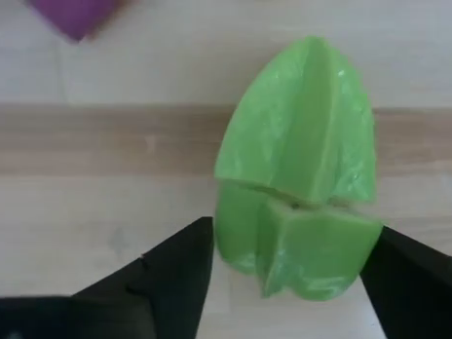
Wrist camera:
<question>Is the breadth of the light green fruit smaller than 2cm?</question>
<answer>no</answer>
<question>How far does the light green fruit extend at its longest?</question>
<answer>around 7.3cm</answer>
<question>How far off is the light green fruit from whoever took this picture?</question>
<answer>around 8.3cm</answer>
